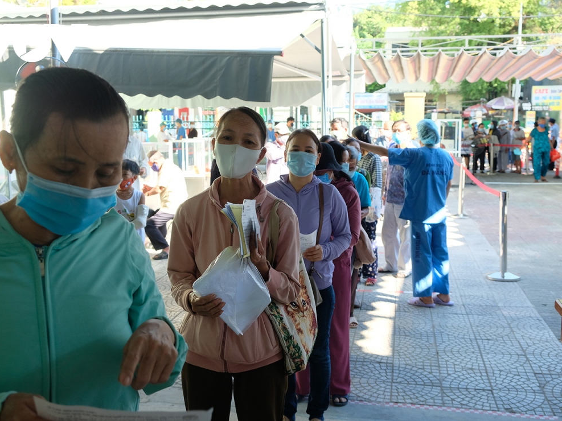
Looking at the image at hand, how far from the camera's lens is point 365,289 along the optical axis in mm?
7674

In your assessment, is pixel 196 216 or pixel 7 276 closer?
pixel 7 276

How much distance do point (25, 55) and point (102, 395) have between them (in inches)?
181

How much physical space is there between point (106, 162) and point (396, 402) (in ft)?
11.8

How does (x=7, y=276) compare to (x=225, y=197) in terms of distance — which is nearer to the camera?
(x=7, y=276)

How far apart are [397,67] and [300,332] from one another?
15992 millimetres

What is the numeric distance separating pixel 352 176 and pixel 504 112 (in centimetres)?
3955

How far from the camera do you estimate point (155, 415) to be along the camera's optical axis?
1147 millimetres

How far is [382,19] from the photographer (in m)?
63.9

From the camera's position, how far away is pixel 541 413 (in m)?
4.12

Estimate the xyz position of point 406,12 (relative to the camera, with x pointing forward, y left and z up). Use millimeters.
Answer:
(37431, -8123, 12771)

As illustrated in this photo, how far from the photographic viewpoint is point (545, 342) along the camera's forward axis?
5.58m

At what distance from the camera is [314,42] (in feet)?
27.1

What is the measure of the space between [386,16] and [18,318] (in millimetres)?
65368

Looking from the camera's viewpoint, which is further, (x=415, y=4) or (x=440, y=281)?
(x=415, y=4)

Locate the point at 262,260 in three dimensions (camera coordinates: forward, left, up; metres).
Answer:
(2.50, 0.08, -0.21)

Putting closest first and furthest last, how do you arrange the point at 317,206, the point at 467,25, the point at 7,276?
the point at 7,276 → the point at 317,206 → the point at 467,25

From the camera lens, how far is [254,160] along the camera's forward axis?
288cm

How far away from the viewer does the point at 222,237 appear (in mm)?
2694

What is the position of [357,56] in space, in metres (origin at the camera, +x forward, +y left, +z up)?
(16.10, -2.13, 4.27)

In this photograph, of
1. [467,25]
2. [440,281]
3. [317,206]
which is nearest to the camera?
[317,206]

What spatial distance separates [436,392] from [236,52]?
11.4 feet

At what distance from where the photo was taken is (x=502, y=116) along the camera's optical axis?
39781mm
